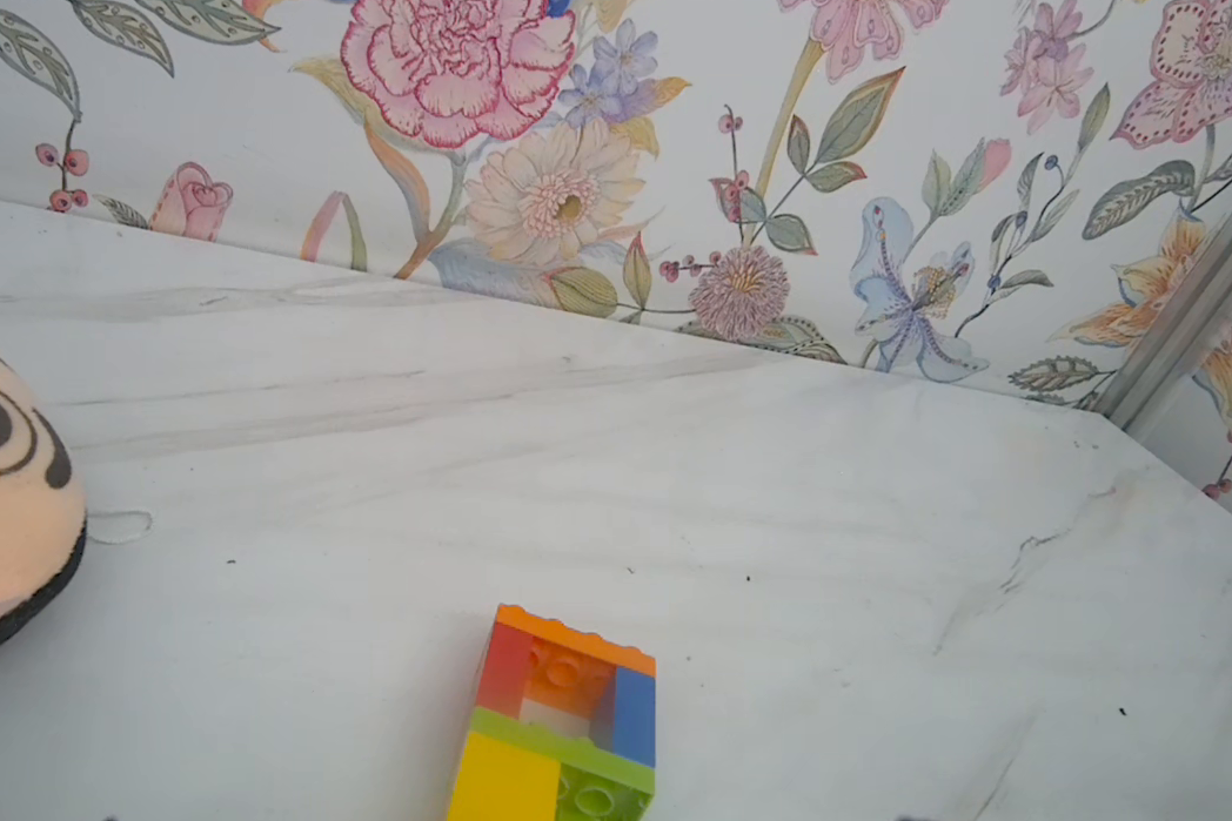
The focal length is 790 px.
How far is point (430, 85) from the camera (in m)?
0.558
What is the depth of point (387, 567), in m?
0.347
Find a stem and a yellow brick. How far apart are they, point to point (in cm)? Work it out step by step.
Stem: at (812, 48), depth ≈ 59.8 cm
Yellow brick: at (507, 782), depth ≈ 24.0 cm
Gap in the image plane ≈ 43.4 cm
Depth gap = 59.8 - 24.0 = 35.8 cm
Total distance = √(gap in the image plane² + depth gap²) = √(43.4² + 35.8²) = 56.3 cm
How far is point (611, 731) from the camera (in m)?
0.270
